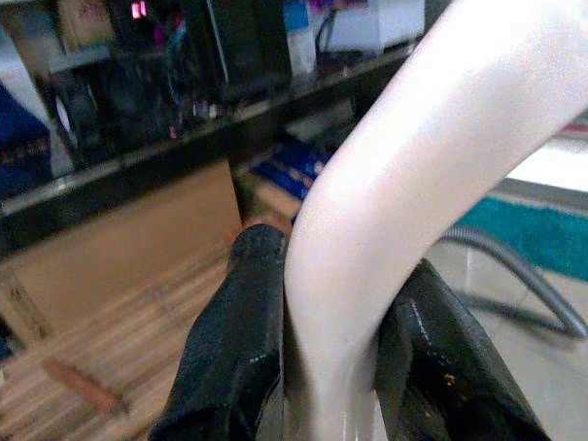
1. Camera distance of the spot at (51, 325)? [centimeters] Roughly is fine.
~65 centimeters
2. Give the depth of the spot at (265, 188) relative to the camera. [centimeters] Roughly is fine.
~91 centimeters
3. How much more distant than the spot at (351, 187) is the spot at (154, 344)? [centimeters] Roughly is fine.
~52 centimeters
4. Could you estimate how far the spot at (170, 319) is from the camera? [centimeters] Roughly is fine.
~62 centimeters
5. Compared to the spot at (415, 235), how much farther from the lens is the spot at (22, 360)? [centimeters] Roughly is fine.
~54 centimeters
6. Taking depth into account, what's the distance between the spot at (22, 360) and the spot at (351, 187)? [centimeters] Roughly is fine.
~72 centimeters
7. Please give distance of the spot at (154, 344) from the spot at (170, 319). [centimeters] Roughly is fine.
~5 centimeters
